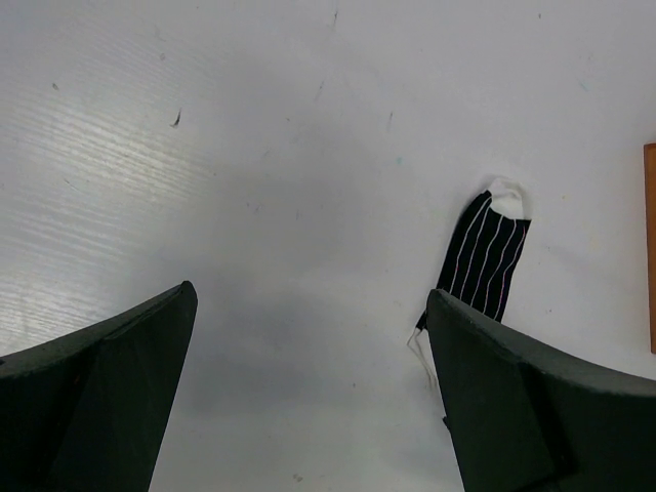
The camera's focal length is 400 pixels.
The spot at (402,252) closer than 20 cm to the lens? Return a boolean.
false
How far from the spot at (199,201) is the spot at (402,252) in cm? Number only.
16.9
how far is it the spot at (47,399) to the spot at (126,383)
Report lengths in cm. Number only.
2.8
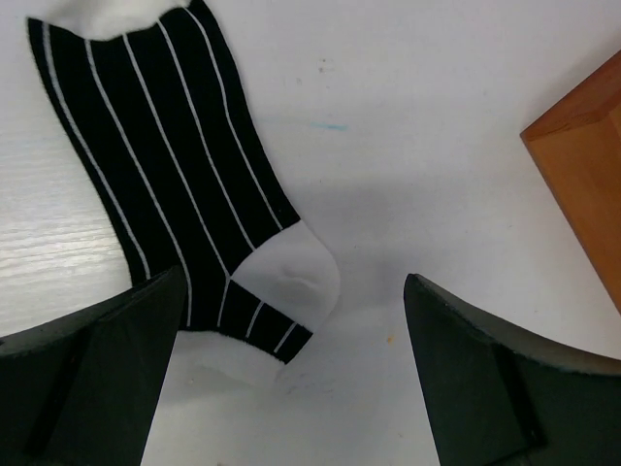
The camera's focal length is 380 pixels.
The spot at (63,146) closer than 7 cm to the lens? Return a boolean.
false
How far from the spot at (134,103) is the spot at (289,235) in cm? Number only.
9.3
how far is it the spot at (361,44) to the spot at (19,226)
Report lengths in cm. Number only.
18.9
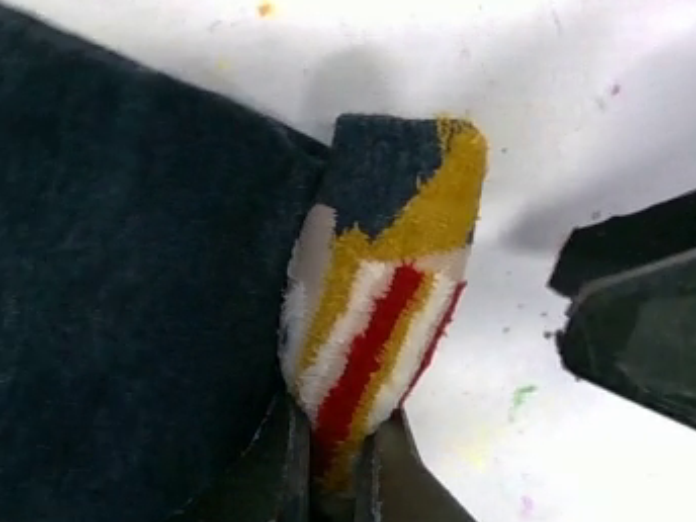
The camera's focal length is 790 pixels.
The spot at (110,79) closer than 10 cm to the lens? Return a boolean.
false
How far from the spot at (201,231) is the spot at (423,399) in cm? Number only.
6.7
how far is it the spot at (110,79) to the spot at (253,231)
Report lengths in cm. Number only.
3.6
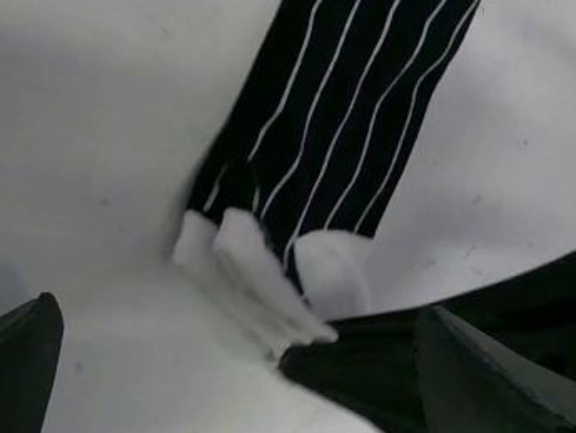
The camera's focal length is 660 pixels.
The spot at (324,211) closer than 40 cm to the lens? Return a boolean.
true
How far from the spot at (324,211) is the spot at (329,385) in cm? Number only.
6.1
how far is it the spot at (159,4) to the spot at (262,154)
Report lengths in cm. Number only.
5.4
